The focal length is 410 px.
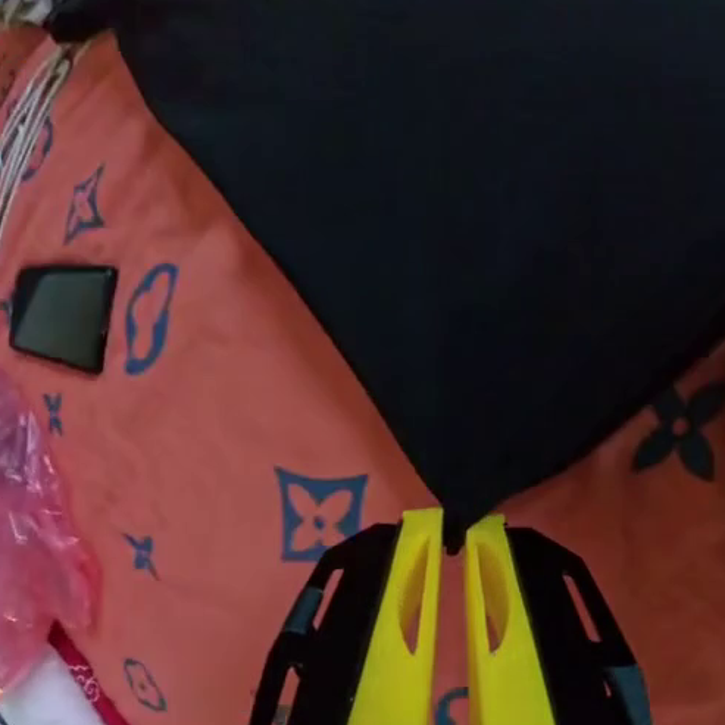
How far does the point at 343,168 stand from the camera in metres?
0.20

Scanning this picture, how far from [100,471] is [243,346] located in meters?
0.18

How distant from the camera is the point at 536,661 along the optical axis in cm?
5.8

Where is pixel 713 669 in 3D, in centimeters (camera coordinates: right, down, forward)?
(16.2, 12.8, 10.3)

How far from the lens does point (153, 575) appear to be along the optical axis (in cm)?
27.0

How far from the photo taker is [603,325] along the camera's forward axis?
0.481 feet

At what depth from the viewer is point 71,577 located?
0.960 feet

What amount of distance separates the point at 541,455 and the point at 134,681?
0.46 metres

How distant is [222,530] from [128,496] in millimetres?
103

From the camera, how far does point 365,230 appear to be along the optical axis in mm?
194

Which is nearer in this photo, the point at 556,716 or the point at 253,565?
the point at 556,716

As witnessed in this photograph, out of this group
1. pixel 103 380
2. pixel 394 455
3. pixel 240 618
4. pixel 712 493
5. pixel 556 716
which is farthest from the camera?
pixel 103 380

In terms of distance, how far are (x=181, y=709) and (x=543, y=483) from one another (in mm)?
391

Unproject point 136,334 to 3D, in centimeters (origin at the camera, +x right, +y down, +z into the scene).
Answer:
(-15.2, -2.8, 26.8)

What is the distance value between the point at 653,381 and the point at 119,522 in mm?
361

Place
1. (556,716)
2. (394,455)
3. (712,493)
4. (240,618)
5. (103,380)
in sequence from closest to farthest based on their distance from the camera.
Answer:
(556,716) → (712,493) → (394,455) → (240,618) → (103,380)

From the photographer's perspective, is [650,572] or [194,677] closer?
[650,572]

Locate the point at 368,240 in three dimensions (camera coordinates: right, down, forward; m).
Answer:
(0.001, -0.056, 0.192)

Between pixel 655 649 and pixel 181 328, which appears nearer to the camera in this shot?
pixel 655 649

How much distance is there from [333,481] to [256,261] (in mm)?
121

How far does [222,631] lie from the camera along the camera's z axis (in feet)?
0.78

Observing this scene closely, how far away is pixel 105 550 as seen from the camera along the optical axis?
0.30 meters

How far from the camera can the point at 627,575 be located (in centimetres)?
13.0
